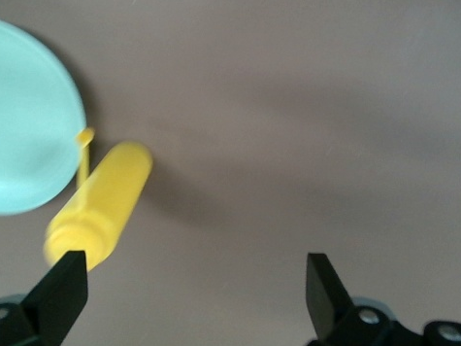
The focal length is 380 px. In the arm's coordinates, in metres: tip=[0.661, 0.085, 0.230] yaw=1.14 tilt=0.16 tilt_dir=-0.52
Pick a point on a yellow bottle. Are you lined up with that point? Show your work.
Yellow bottle: at (102, 214)
Where the gripper would land: (214, 121)
Gap right in the picture ≈ -0.079 m
Gap up in the picture ≈ -0.035 m
Picture right, in the arm's axes = (cos(yaw), sin(yaw)) = (cos(1.14), sin(1.14)) = (0.418, 0.909)
Picture up, in the arm's axes = (-sin(yaw), cos(yaw)) = (-0.909, 0.418)
Move = gap right * picture right + gap up * picture up = -0.079 * (0.418, 0.909) + (-0.035) * (-0.909, 0.418) = (-0.001, -0.086) m
Goal = tip + move = (0.661, 0.085) + (-0.001, -0.086) = (0.660, -0.001) m
Length of the move = sqrt((-0.001)^2 + (-0.086)^2) = 0.086 m
Lined up (within 0.02 m)? 0.086 >= 0.02, so no
